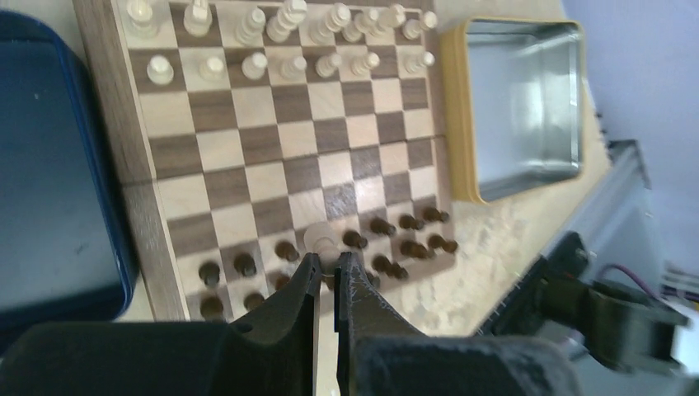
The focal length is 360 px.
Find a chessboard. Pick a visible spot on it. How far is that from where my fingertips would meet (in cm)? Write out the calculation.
Where the fingertips would meet: pixel (336, 261), depth ≈ 14.8 cm
Chessboard: pixel (280, 154), depth ≈ 28.7 cm
Ahead = object depth - fingertip depth = 28.7 - 14.8 = 13.9 cm
Right of the fingertips ≈ -5.2 cm
Down from the fingertips ≈ -6.3 cm
Distance = √(ahead² + right² + down²) = √(13.9² + (-5.2)² + (-6.3)²) = 16.1 cm
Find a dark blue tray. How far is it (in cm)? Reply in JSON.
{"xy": [68, 270], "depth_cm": 24.9}
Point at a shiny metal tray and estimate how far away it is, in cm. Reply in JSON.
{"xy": [520, 110], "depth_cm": 44.3}
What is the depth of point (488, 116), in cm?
41.8
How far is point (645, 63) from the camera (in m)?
0.479
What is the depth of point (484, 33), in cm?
39.6
